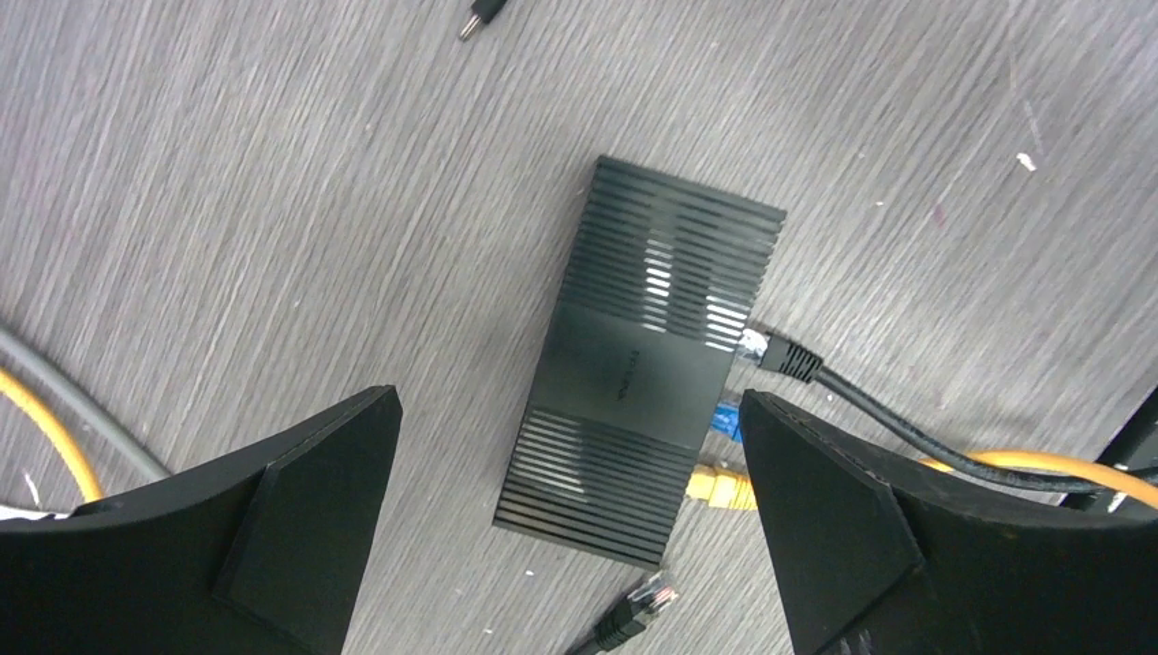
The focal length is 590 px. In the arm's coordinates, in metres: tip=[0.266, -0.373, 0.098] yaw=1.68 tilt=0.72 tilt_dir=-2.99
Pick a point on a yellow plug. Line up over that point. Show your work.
Yellow plug: pixel (717, 485)
Where the gripper would land: (575, 356)
Offset right in the image ≈ 0.053 m
Offset up in the image ≈ -0.052 m
Image right, in the arm's axes = (cos(yaw), sin(yaw)) = (cos(1.68), sin(1.68)) = (-0.109, 0.994)
Image up, in the arm's axes = (-sin(yaw), cos(yaw)) = (-0.994, -0.109)
Move = offset right * image right + offset up * image up = 0.053 * (-0.109, 0.994) + (-0.052) * (-0.994, -0.109) = (0.046, 0.058) m
New position = tip + move = (0.266, -0.373) + (0.046, 0.058) = (0.312, -0.315) m
Length of the move = sqrt(0.046^2 + 0.058^2) = 0.074 m
Already lined up (within 0.02 m)? 0.074 >= 0.02, so no
